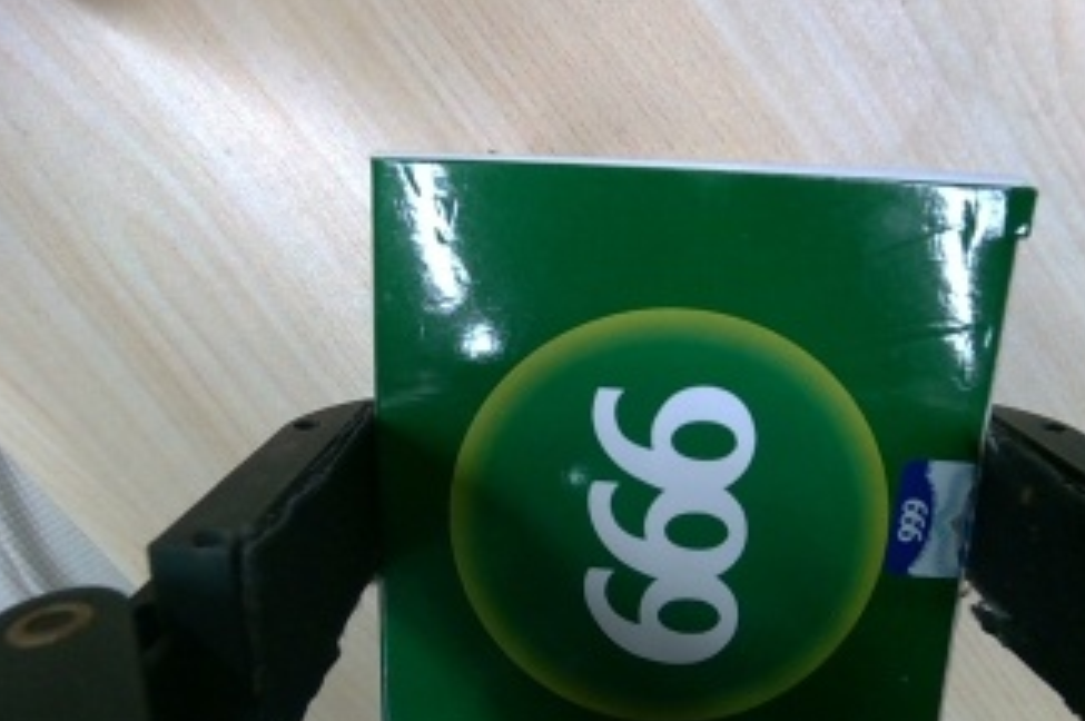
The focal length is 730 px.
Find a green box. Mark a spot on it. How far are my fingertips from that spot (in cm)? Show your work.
Where the fingertips would meet: at (657, 435), depth ~ 11.2 cm
Green box: at (686, 342), depth ~ 8.4 cm
Ahead = object depth - fingertip depth = 8.4 - 11.2 = -2.8 cm
Right of the fingertips ~ 0.1 cm
Down from the fingertips ~ -1.2 cm
Total distance = sqrt(ahead**2 + right**2 + down**2) = sqrt((-2.8)**2 + 0.1**2 + (-1.2)**2) = 3.0 cm
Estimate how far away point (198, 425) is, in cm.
17.0
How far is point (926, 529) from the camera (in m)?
0.088
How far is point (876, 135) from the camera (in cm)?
15.0
